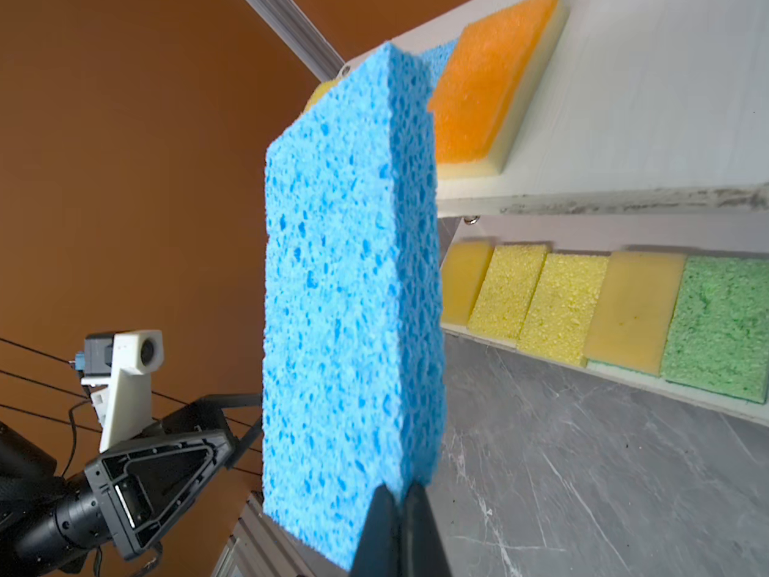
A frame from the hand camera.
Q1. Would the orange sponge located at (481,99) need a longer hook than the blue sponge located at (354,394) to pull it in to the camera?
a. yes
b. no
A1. a

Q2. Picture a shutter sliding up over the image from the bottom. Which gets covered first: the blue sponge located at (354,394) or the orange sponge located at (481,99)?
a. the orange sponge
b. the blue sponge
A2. b

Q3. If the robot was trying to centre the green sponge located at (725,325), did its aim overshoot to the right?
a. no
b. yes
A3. a

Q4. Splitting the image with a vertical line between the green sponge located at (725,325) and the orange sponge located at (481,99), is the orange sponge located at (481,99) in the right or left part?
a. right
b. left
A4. b

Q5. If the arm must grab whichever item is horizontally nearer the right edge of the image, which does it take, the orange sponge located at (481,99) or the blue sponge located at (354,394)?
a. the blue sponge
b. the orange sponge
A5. b

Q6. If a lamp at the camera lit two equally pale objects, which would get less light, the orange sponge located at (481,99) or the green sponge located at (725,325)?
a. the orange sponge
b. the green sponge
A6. b

